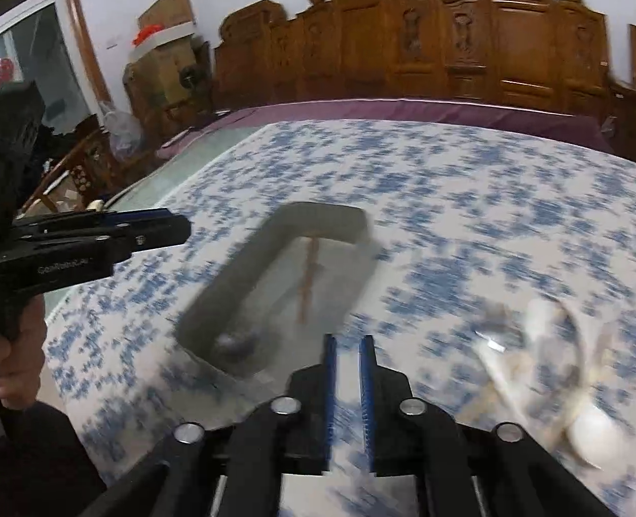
Question: At what distance from the camera does pixel 95,301 appear? Roughly is fine.
Answer: 421 millimeters

Question: How far does pixel 456,99 lie from the point of view of this shot? Roughly is fine.
Answer: 1042 millimeters

Question: I'd like to know which is nearer the camera: pixel 219,367 or pixel 354,404.
Answer: pixel 354,404

Question: How far away does pixel 210,62 sit from the point where this was shot? Roughly is fine.
Answer: 1718 millimeters

